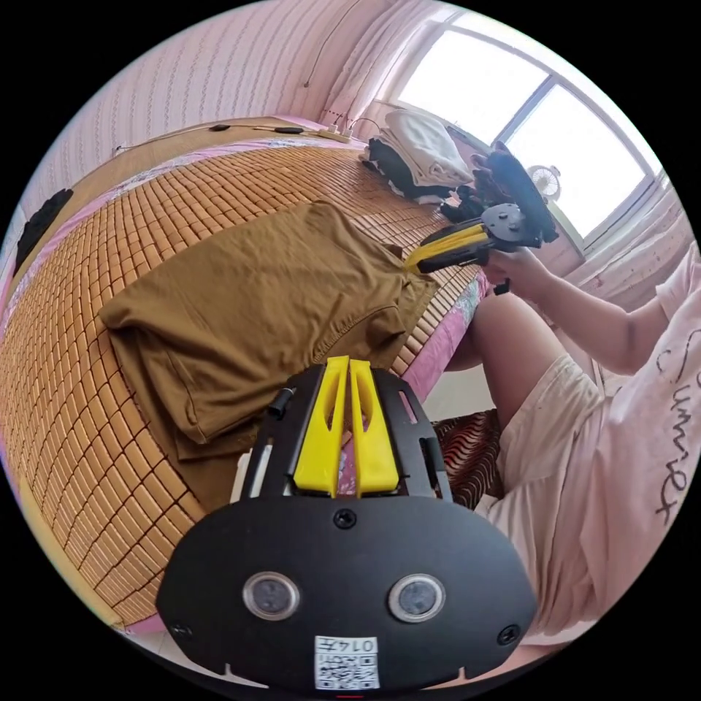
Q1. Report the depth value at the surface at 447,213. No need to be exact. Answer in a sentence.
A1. By my estimate, the surface at 447,213 is 66 centimeters from the camera.

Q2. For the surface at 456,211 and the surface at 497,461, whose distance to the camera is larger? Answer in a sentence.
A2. Depth comparison of the surface at 456,211 and the surface at 497,461: the farther is the surface at 456,211.

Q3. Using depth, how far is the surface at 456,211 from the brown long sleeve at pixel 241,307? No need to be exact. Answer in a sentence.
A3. Taking depth into account, the surface at 456,211 and the brown long sleeve at pixel 241,307 are 87 centimeters apart.

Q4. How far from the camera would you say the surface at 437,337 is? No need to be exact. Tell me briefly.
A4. The surface at 437,337 is at a depth of 36 centimeters.

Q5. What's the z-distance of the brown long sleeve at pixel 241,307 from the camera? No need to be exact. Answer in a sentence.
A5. The distance from the camera to the brown long sleeve at pixel 241,307 comes out to 24 centimeters.

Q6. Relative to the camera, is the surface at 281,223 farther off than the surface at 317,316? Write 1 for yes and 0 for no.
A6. 1

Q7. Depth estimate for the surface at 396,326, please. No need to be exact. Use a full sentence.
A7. The distance from the camera to the surface at 396,326 comes out to 32 centimeters.

